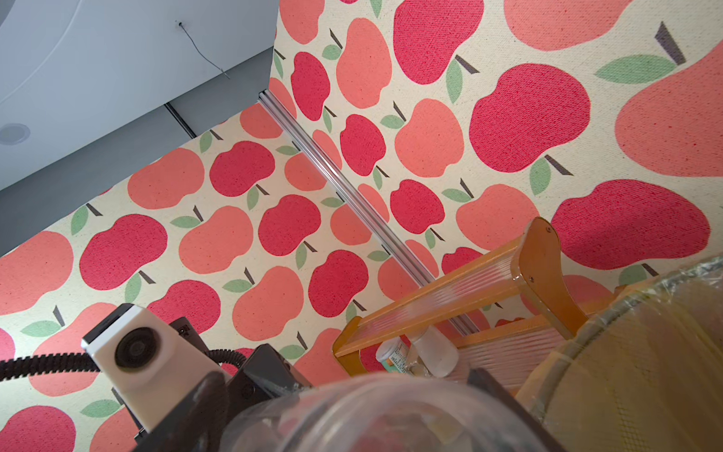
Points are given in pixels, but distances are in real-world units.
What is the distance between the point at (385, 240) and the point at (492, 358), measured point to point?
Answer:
457 mm
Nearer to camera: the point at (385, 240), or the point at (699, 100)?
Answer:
the point at (699, 100)
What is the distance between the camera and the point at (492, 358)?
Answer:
534 mm
